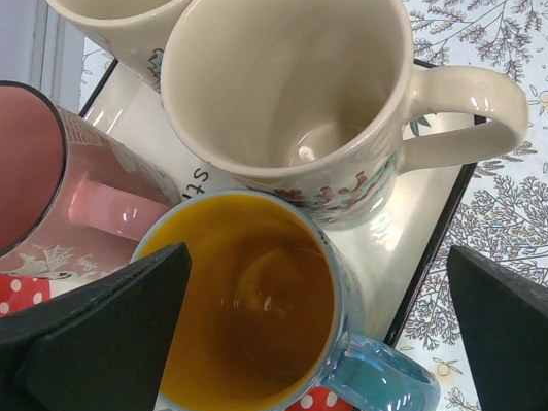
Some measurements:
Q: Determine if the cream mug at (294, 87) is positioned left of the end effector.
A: yes
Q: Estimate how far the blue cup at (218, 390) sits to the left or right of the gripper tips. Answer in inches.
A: left: 1.6 in
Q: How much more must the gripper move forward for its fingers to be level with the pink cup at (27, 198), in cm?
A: 7.3 cm
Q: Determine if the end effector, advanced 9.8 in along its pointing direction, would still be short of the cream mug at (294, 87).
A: no
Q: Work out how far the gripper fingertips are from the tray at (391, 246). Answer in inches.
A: 5.0 in
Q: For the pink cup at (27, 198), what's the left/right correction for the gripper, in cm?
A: left: 15.9 cm
